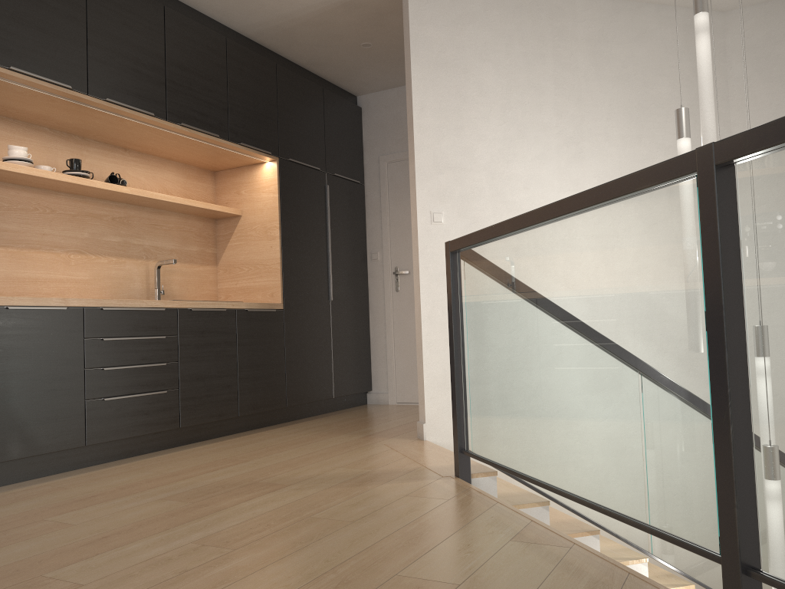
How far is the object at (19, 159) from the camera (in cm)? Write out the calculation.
Edges: (2, 158), (32, 161)
Real size ≈ 15.9 cm
Size in the image = sqrt((32 - 2)^2 + (161 - 158)^2) = 30 px
Focal length ≈ 680 px
Depth = focal length * real size / size in the image = 680 * 15.9 / 30 = 360.4 cm
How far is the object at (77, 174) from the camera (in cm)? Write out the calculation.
Edges: (62, 171), (92, 177)
Real size ≈ 17.6 cm
Size in the image = sqrt((92 - 62)^2 + (177 - 171)^2) = 31 px
Depth = focal length * real size / size in the image = 680 * 17.6 / 31 = 386.1 cm
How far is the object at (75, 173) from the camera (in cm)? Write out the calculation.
Edges: (62, 172), (93, 173)
Real size ≈ 17.8 cm
Size in the image = sqrt((93 - 62)^2 + (173 - 172)^2) = 31 px
Depth = focal length * real size / size in the image = 680 * 17.8 / 31 = 390.5 cm
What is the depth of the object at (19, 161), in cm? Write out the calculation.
Edges: (2, 159), (32, 162)
Real size ≈ 16.0 cm
Size in the image = sqrt((32 - 2)^2 + (162 - 159)^2) = 30 px
Depth = focal length * real size / size in the image = 680 * 16.0 / 30 = 362.7 cm
